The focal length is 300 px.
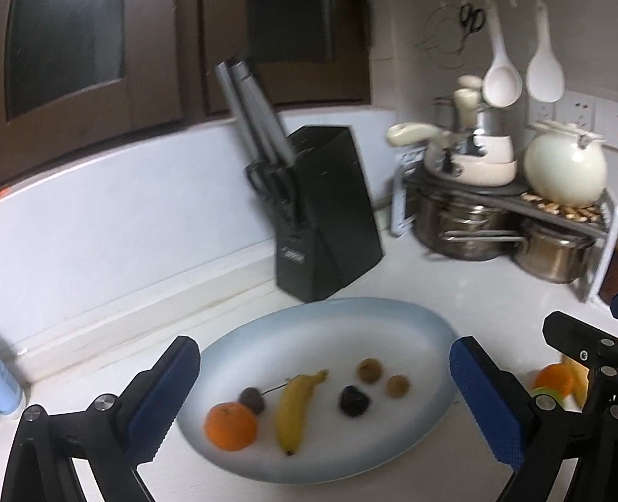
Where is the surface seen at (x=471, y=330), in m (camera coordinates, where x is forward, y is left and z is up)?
(0.337, -0.206, -0.102)

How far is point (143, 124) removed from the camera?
31.9 cm

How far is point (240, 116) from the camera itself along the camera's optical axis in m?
0.317

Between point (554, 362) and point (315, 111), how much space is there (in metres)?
0.517

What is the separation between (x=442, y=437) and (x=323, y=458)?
0.361 feet

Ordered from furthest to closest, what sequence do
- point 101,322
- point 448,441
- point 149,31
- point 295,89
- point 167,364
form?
1. point 295,89
2. point 101,322
3. point 149,31
4. point 448,441
5. point 167,364

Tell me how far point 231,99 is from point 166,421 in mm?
319

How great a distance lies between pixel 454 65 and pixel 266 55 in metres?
0.355

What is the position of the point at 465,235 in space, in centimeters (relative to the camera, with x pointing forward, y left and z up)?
(43.0, -24.5, 2.5)

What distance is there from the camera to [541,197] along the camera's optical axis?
38.0 centimetres

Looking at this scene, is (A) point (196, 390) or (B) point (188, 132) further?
(B) point (188, 132)

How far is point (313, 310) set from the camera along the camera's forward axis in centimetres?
37.4

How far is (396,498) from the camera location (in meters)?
0.174

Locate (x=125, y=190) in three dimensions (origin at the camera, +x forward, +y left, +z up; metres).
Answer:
(0.317, 0.225, 0.073)

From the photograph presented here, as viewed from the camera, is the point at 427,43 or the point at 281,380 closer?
the point at 281,380

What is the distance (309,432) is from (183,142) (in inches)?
13.90

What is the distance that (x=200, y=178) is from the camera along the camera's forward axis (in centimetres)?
37.3

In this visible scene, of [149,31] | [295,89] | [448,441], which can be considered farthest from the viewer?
[295,89]

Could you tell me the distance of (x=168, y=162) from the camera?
339 mm

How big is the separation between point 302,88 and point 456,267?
412mm

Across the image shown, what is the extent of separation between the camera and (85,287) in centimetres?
31.7

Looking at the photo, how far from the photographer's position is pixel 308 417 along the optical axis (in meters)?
0.256
